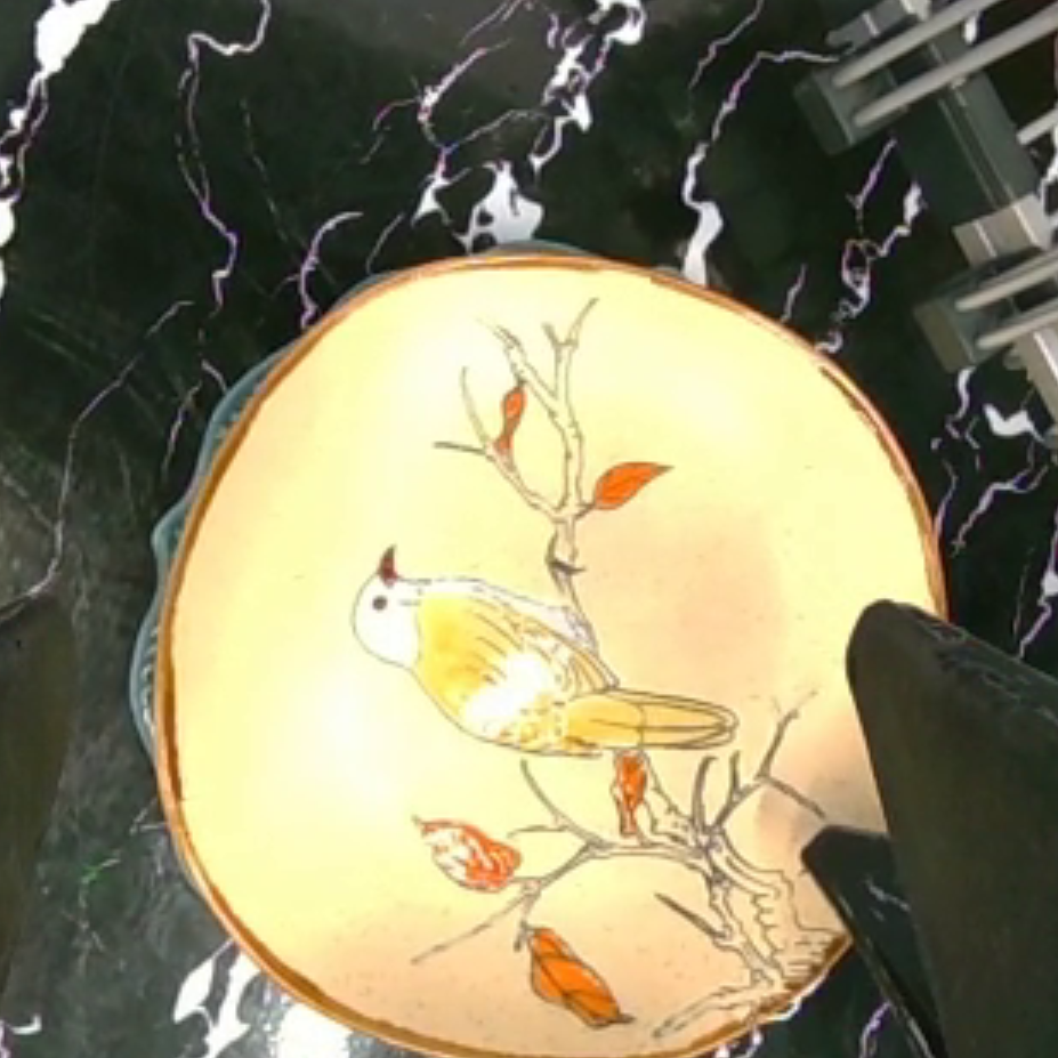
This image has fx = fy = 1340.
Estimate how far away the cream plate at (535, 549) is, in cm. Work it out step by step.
Physical span ≈ 19.4 cm
Edges: (424, 1048), (646, 271)
Span in pixels = √((646 − 424)² + (1048 − 271)²) = 808 px
Depth = focal length × physical span ÷ span in pixels = 1340 × 19.4 ÷ 808 = 32.2 cm
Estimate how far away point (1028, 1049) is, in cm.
10.4
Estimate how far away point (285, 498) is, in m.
0.312
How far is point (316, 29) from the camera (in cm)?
35.2
